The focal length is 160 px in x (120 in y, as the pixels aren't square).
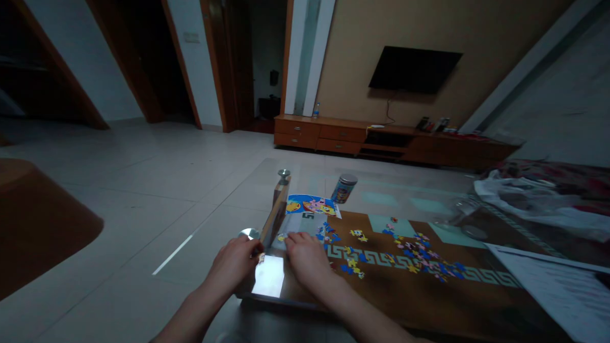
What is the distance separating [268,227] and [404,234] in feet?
1.240

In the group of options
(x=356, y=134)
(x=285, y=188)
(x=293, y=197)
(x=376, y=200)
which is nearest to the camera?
(x=293, y=197)

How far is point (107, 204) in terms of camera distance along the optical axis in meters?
0.857

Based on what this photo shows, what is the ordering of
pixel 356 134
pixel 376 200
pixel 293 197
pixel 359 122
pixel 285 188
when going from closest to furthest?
pixel 293 197, pixel 285 188, pixel 376 200, pixel 356 134, pixel 359 122

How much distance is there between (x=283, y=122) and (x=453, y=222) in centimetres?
150.5

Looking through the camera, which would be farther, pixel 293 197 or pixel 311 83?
pixel 311 83

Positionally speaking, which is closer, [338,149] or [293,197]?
[293,197]

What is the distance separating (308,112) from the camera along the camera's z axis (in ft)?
6.018

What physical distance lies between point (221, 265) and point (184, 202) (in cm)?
93.0

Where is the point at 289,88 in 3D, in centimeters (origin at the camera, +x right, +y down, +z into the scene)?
(-16.3, -116.3, 168.4)

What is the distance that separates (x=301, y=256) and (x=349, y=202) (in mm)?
690

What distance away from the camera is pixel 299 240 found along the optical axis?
0.311 m

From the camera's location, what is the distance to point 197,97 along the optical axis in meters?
1.855

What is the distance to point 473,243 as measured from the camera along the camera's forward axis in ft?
1.426

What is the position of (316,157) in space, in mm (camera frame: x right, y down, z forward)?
(128, -204, 1802)

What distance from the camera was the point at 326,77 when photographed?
1660 millimetres

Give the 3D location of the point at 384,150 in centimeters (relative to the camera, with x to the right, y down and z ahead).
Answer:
(79.4, -27.9, 162.9)

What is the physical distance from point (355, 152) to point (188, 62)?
2151 millimetres

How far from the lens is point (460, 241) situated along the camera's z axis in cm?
43.3

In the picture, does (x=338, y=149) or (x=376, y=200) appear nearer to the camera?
(x=376, y=200)

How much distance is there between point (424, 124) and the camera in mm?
1899

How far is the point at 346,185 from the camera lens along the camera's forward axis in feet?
1.547

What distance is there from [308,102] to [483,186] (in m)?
1.694
